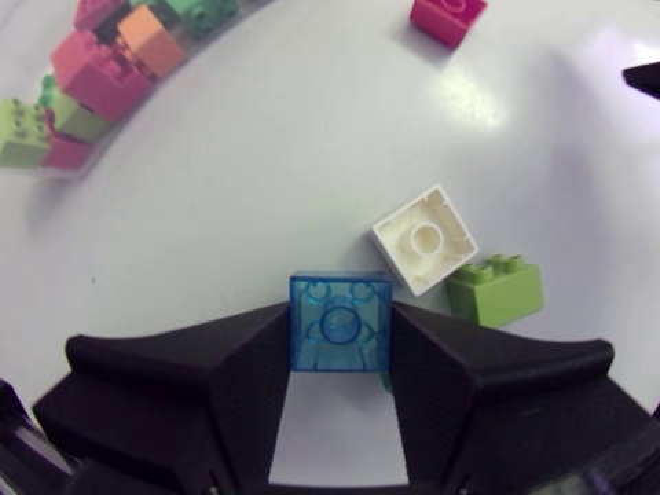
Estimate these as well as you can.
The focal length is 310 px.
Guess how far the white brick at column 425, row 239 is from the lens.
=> about 0.116 m
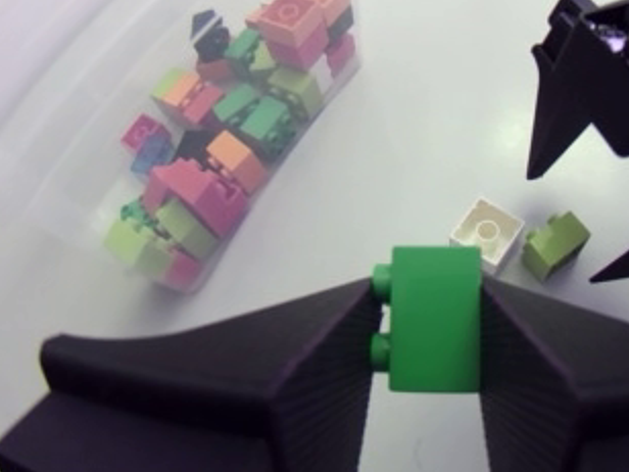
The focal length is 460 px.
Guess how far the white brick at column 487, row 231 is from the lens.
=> about 0.247 m
